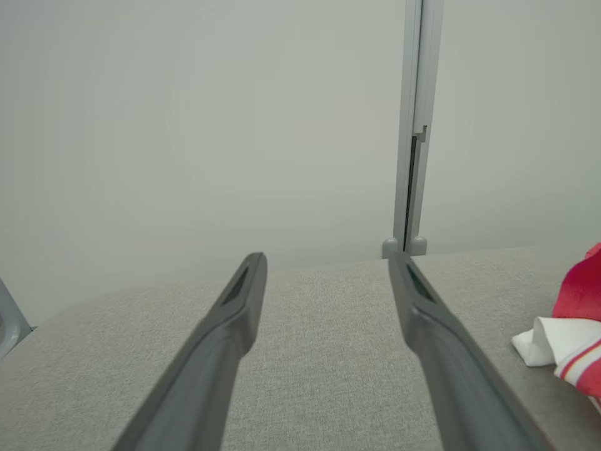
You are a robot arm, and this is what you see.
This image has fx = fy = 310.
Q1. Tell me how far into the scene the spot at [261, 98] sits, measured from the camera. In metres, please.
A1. Around 0.626 m.

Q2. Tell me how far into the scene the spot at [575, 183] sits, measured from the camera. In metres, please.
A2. Around 0.687 m.

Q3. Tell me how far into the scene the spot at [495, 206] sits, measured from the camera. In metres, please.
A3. Around 0.716 m.

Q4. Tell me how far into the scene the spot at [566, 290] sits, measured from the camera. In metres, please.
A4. Around 0.234 m.

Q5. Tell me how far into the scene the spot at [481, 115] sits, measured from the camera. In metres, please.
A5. Around 0.630 m.

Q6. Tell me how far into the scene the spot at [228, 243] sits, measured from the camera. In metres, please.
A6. Around 0.754 m.

